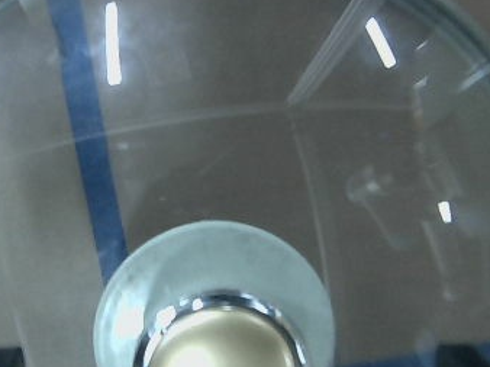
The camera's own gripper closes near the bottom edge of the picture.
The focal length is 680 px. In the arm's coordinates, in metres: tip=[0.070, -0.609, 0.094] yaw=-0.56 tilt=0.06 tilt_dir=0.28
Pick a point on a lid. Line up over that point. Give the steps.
Lid: at (244, 106)
Where the gripper would land: (227, 354)
Error right in the picture ≈ 0.012 m
Error up in the picture ≈ 0.057 m
Picture right, in the arm's axes = (cos(yaw), sin(yaw)) = (cos(-0.56), sin(-0.56)) = (0.847, -0.531)
Picture up, in the arm's axes = (-sin(yaw), cos(yaw)) = (0.531, 0.847)
Move = error right · picture right + error up · picture up = 0.012 · (0.847, -0.531) + 0.057 · (0.531, 0.847) = (0.040, 0.042) m
Target = tip + move = (0.070, -0.609) + (0.040, 0.042) = (0.110, -0.567) m
Length of the move = √(0.040² + 0.042²) = 0.058 m
Lined up before moving (within 0.02 m)? 0.058 ≥ 0.02, so no
